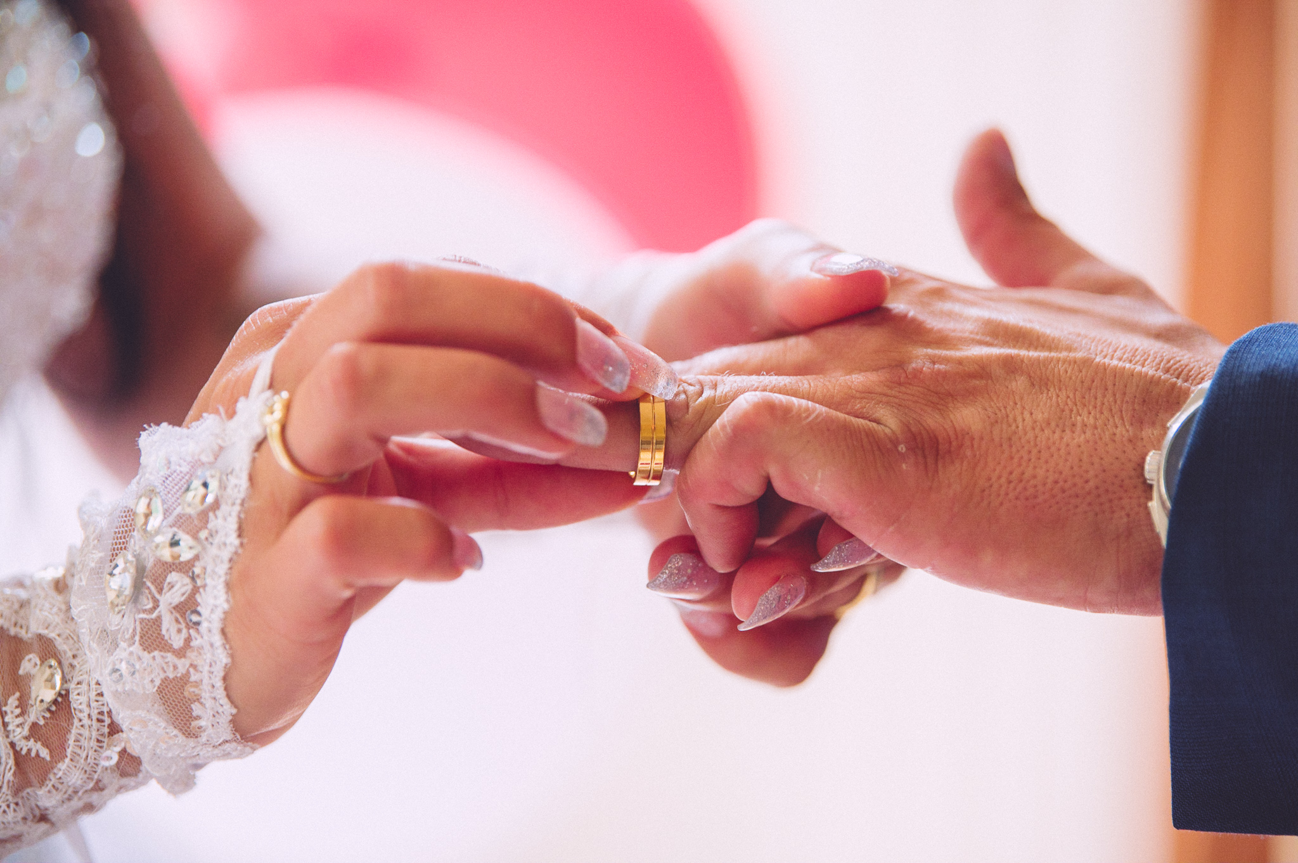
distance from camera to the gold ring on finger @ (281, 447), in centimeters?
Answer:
Roughly 18.9 cm from the viewpoint.
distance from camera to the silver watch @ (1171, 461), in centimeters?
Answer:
Roughly 21.8 cm from the viewpoint.
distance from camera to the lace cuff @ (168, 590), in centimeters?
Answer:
Roughly 20.1 cm from the viewpoint.
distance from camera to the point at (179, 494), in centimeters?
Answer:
Roughly 20.3 cm from the viewpoint.
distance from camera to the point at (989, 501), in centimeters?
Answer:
Roughly 22.8 cm from the viewpoint.
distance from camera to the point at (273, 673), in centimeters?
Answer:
Roughly 20.3 cm from the viewpoint.
